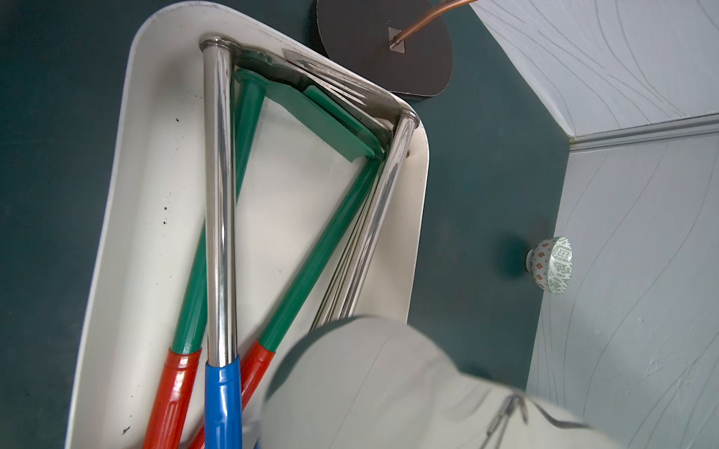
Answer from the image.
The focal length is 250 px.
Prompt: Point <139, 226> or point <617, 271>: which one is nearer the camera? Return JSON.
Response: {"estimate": "point <139, 226>"}

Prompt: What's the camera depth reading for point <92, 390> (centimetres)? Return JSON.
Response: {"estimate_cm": 16.3}

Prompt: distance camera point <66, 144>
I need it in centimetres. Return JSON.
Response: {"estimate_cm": 18.4}

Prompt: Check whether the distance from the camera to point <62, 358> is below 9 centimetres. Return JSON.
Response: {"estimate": false}

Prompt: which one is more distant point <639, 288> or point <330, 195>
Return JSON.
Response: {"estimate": "point <639, 288>"}

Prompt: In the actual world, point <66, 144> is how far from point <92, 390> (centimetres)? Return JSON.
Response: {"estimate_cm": 16.2}

